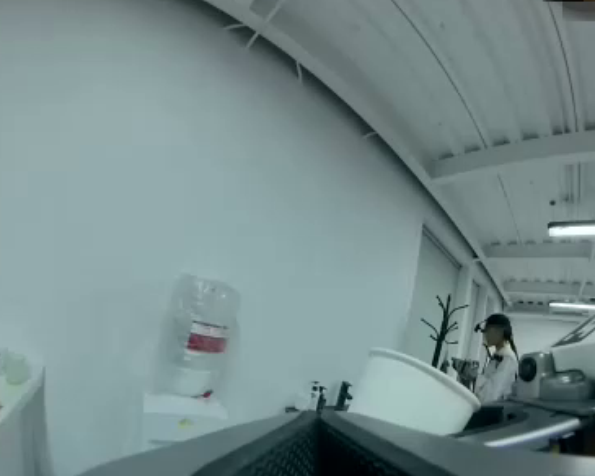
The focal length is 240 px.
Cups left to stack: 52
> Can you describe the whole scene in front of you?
You are in a bright indoor space with plain pale walls and a white ceiling with beams and strip lights. A water cooler stands by the wall, and a white tub-like container is in front of you. To the right, a person in a dark cap and a light top stands near a counter with some equipment on it.
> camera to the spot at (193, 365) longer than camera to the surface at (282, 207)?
nope
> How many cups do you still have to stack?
52 cups
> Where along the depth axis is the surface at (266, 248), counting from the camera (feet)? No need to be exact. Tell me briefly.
About 4 ft from the camera.
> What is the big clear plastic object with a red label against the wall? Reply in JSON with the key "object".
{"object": "water bottle"}
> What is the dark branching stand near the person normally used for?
Hanging coats and hats
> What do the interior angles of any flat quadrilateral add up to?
They add up to 360 degrees.
